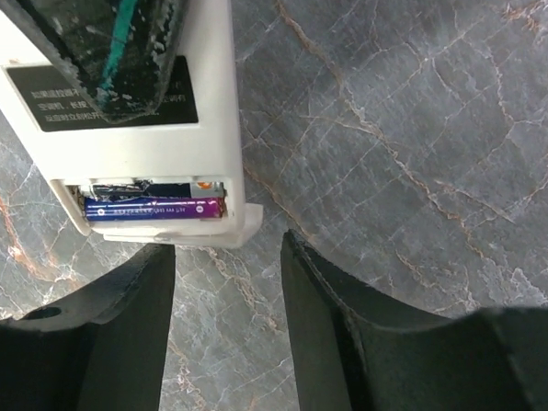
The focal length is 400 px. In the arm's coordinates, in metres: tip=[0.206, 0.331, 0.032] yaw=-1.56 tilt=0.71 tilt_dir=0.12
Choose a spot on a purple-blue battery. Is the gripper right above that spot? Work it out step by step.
Purple-blue battery: at (138, 209)
Going straight down, the gripper lands at: (228, 236)
Gap right in the image ≈ -0.021 m
Gap up in the image ≈ 0.018 m
Image right, in the arm's axes = (cos(yaw), sin(yaw)) = (cos(-1.56), sin(-1.56)) = (0.011, -1.000)
Image up, in the arm's axes = (-sin(yaw), cos(yaw)) = (1.000, 0.011)
Move = gap right × image right + gap up × image up = -0.021 × (0.011, -1.000) + 0.018 × (1.000, 0.011) = (0.018, 0.021) m
Goal = tip + move = (0.206, 0.331) + (0.018, 0.021) = (0.224, 0.352) m
Length of the move = √(0.018² + 0.021²) = 0.028 m
Lined up (within 0.02 m)? 0.028 ≥ 0.02, so no
